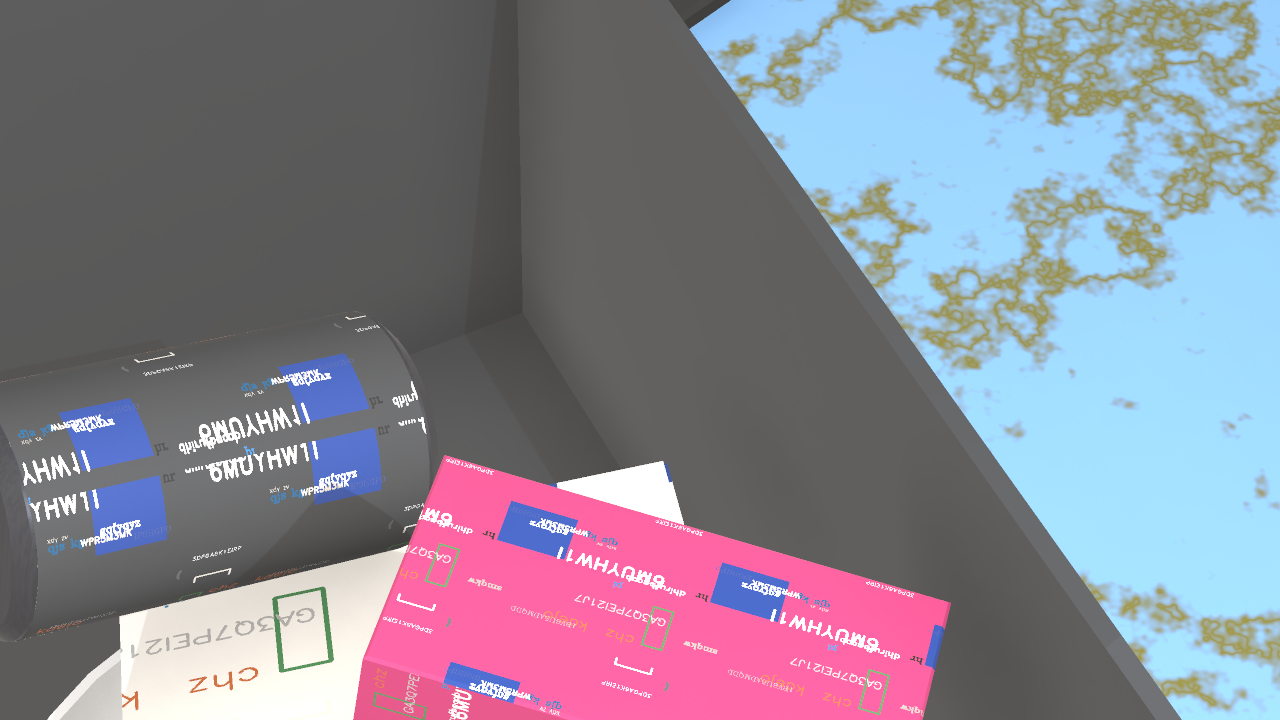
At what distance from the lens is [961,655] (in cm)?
90.7

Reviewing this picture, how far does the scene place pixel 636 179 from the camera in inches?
39.80

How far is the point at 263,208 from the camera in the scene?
1068 millimetres

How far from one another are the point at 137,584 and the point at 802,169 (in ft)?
1.216

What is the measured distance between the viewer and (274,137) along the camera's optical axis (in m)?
1.047

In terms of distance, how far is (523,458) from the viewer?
112.7cm

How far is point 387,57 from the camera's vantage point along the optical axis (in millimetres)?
1045

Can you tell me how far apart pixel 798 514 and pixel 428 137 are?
0.181m

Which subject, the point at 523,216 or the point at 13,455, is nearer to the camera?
the point at 13,455

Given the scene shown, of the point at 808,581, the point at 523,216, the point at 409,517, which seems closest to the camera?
the point at 808,581

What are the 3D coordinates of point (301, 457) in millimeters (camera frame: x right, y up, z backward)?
(-88, -25, -926)

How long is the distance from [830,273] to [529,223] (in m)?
0.241

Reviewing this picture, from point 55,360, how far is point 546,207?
0.157m

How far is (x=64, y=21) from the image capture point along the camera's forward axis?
3.194 feet

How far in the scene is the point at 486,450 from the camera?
112.9 centimetres

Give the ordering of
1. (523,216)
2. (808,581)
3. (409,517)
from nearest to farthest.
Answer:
(808,581), (409,517), (523,216)

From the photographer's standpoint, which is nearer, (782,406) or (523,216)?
(782,406)

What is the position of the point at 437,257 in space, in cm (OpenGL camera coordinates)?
(-6.4, 3.2, -112.3)

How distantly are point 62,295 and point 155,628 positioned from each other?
0.436ft

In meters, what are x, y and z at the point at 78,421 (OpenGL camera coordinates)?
(-0.142, -0.016, -0.903)

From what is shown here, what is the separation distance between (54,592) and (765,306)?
202 mm

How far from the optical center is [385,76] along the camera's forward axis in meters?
1.051
